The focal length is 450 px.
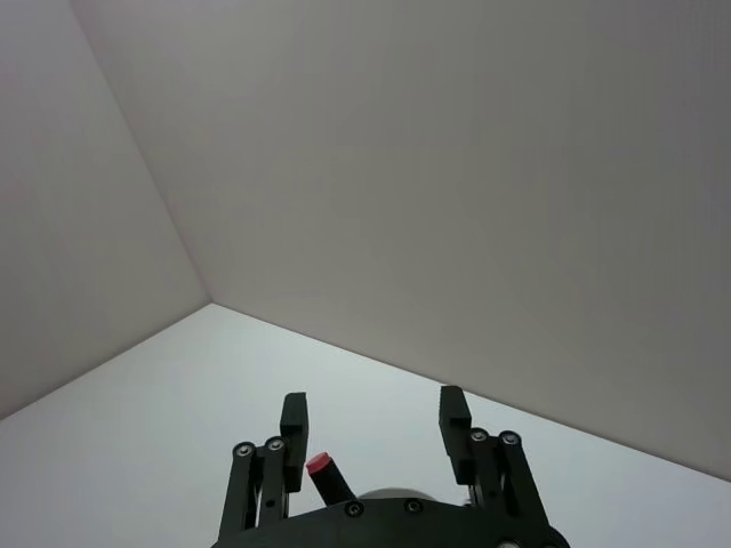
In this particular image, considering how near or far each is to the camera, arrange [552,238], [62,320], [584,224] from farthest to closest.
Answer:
[62,320], [552,238], [584,224]

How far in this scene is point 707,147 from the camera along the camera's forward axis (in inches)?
9.44

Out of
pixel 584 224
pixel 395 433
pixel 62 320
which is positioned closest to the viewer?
pixel 584 224

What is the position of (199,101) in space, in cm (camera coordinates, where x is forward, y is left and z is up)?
(57.3, 20.9, 22.2)

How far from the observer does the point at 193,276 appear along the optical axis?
86.9 centimetres

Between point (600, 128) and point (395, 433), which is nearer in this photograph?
point (600, 128)

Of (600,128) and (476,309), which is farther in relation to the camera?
(476,309)

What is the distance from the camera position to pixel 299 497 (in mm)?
421

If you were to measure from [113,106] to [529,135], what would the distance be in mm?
709

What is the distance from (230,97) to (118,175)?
1.158ft

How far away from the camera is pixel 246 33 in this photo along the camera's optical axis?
45.0 cm

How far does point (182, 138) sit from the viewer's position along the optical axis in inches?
25.79

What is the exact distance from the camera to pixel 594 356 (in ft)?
1.166

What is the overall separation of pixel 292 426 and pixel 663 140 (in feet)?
0.825

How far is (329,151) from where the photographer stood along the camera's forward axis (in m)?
0.452

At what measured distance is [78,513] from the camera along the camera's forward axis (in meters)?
0.493

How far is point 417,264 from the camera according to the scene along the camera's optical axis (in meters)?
0.447

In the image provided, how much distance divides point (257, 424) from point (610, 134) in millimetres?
460

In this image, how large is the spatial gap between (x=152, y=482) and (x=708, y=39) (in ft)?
1.975

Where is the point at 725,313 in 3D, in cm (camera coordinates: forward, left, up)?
(27.4, -22.3, -2.4)

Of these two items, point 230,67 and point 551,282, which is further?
point 230,67

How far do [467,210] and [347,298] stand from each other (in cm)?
23.4

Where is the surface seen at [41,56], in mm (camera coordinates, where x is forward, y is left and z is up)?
(668, 481, 327)
